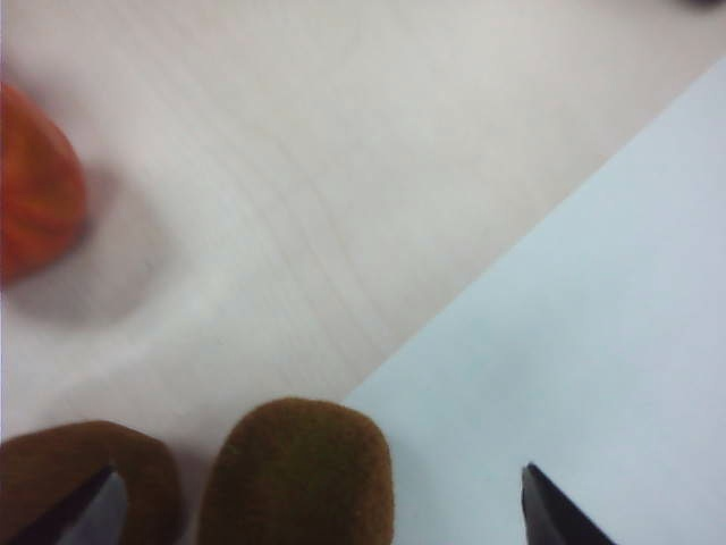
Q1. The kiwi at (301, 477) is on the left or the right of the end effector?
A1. left

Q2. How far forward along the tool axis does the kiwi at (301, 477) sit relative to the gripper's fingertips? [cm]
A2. 3.0

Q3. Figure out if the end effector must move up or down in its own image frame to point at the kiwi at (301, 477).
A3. down

